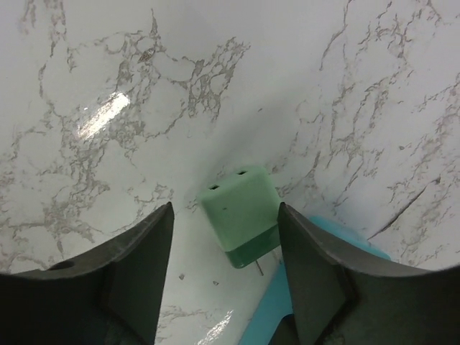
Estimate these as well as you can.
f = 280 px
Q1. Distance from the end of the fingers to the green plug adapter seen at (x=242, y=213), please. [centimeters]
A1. 0.9 centimeters

